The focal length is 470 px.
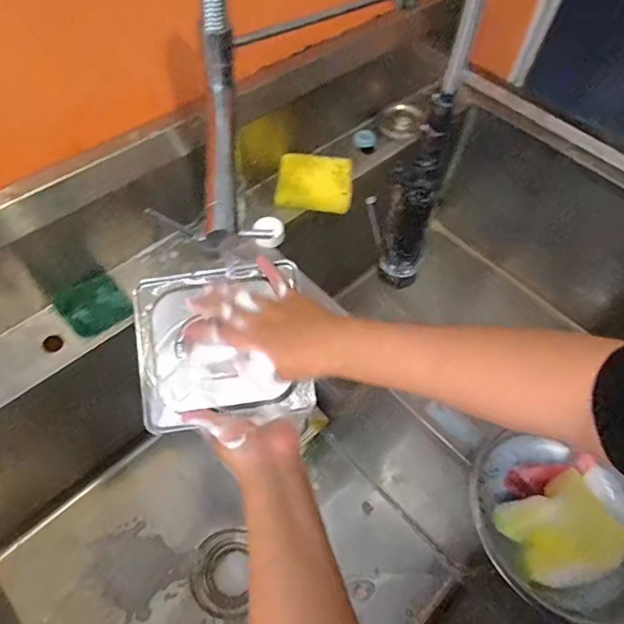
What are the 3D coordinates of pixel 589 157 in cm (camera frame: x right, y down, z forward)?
(45.6, -25.3, 77.9)

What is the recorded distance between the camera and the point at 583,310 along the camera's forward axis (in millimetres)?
925

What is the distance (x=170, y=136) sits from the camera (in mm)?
580

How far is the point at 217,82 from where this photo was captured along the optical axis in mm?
459

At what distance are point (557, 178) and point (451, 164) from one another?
21.3cm

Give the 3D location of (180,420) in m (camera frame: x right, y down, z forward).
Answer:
(-0.135, 0.112, 0.481)

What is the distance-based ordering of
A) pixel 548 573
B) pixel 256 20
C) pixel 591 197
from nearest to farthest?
pixel 548 573, pixel 591 197, pixel 256 20

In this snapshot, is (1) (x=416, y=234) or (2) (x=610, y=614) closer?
(2) (x=610, y=614)

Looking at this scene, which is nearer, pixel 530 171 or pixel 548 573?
pixel 548 573

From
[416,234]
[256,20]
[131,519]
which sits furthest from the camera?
[416,234]

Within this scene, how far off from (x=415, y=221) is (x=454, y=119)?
0.25m

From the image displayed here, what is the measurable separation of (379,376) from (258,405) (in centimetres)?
13.9

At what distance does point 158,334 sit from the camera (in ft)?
1.60

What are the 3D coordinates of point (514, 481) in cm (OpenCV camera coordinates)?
(19.7, 16.6, 46.0)

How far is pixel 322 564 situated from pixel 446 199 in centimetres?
83.6

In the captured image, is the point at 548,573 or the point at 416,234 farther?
the point at 416,234

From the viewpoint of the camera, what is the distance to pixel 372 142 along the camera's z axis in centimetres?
77.3

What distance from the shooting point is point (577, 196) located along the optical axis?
32.00 inches

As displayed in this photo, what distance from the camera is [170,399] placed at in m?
0.48

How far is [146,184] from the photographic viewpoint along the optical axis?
1.980ft

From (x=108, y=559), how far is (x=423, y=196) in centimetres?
89.2

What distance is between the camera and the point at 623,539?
16.93 inches

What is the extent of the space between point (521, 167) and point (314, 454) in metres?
0.63
